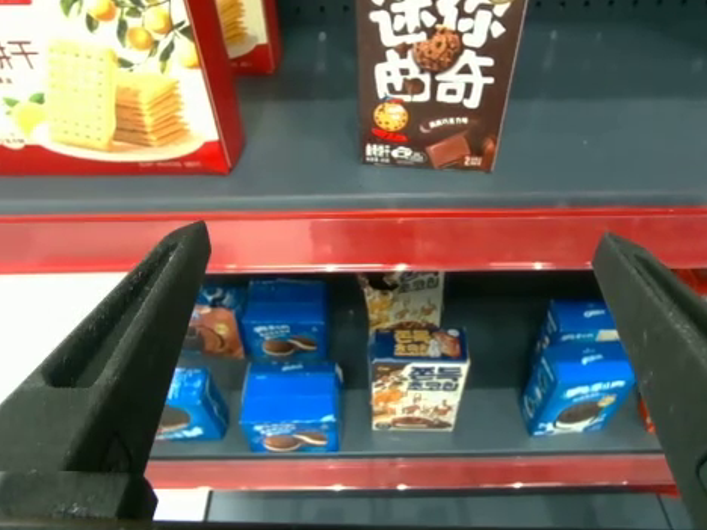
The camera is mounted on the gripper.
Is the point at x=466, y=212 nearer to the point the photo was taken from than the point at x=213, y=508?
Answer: yes
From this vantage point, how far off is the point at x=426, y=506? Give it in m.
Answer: 0.848 meters
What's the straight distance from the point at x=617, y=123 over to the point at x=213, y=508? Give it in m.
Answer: 0.856 meters
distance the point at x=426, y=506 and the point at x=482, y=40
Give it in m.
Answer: 0.795 meters
